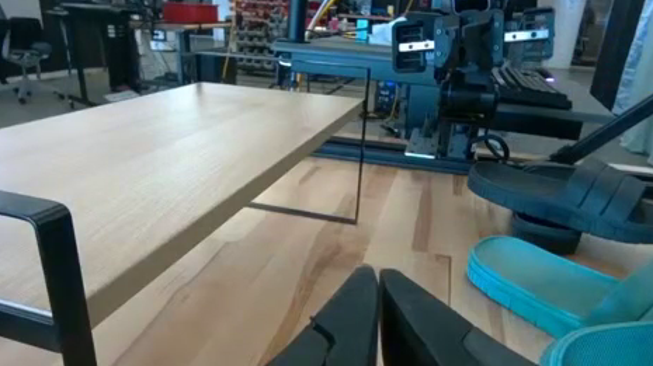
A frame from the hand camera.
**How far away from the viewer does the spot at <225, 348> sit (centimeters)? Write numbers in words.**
thirty centimetres

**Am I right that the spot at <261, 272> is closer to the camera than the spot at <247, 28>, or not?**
yep

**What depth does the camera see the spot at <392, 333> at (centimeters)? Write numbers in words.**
eight centimetres

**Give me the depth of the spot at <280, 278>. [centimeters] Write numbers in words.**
thirty-seven centimetres

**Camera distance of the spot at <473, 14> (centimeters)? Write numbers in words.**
fifty-one centimetres

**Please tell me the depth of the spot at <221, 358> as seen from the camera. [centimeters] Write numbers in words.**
twenty-nine centimetres

